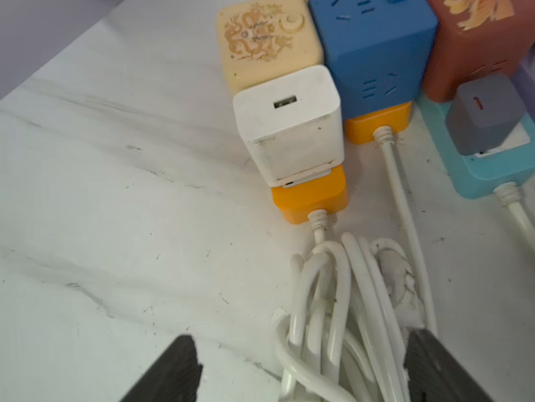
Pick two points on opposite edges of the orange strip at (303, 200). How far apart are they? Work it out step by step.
Physical size ≈ 4.5 cm
Edges: (279, 208), (346, 186)
Apparent size = √((346 − 279)² + (208 − 186)²) = 71 px
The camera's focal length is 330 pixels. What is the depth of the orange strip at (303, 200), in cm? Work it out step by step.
Depth = focal length × physical size / apparent size = 330 × 4.5 / 71 = 20.9 cm
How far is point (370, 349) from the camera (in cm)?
15.8
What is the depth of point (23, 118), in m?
0.315
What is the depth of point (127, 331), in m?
0.221
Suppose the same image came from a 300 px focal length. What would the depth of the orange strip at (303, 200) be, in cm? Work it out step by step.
Depth = focal length × physical size / apparent size = 300 × 4.5 / 71 = 19.0 cm
